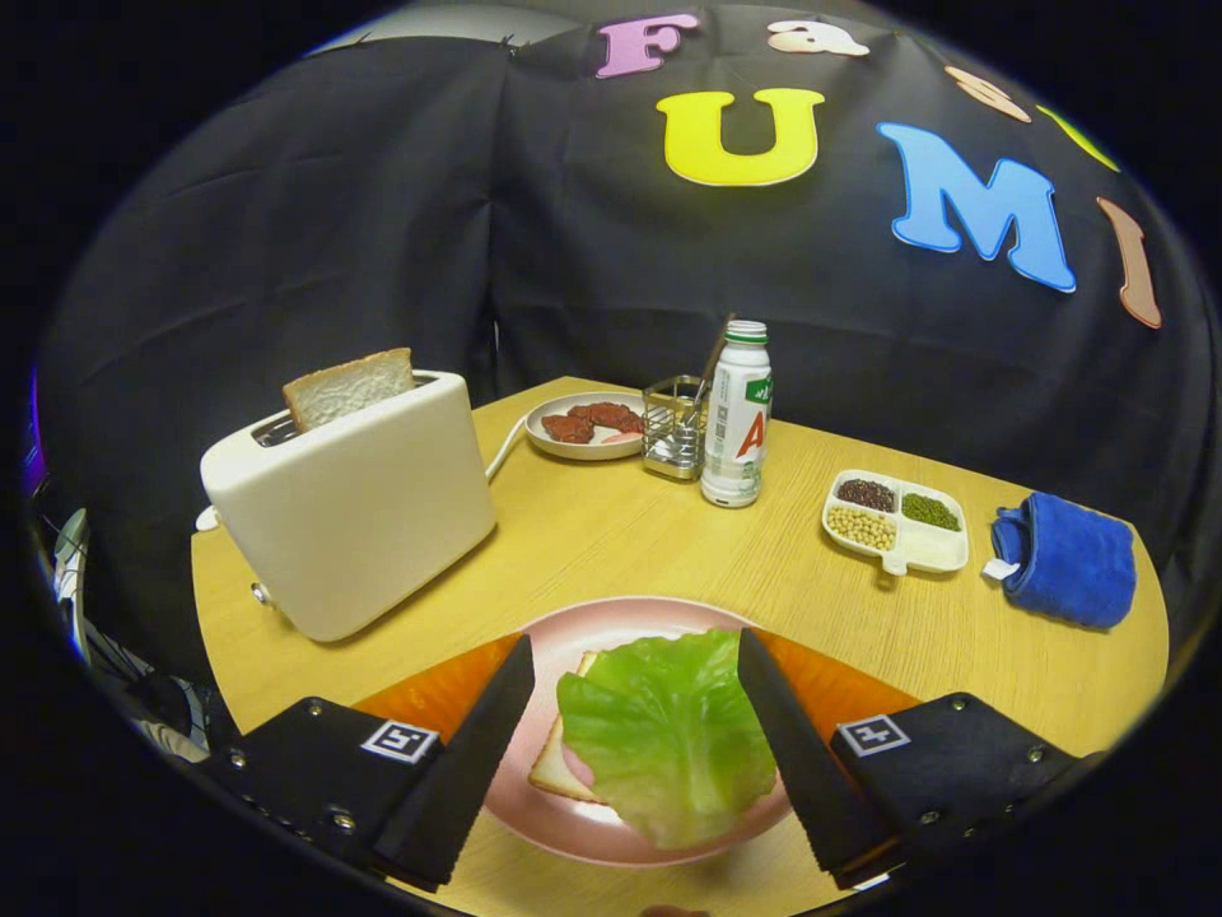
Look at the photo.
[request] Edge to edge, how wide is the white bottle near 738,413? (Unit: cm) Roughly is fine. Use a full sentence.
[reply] From the image, the width of the white bottle near 738,413 is estimated at 6 cm.
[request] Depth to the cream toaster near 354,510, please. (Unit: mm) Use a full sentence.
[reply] The range from the camera to the cream toaster near 354,510 is 231 mm.
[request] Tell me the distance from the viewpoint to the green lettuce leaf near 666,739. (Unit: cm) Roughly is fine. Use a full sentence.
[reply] The green lettuce leaf near 666,739 is at a depth of 15 cm.
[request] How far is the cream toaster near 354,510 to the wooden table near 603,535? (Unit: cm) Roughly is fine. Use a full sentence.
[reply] A string stretched from the cream toaster near 354,510 to the wooden table near 603,535 would measure 22 cm.
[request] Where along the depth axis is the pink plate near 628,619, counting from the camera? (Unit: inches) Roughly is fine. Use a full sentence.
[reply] The pink plate near 628,619 has a depth from the camera of 10 in.
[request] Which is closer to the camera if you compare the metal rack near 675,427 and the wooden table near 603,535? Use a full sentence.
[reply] Looking at the metal rack near 675,427 and the wooden table near 603,535, the camera sits closer to the wooden table.
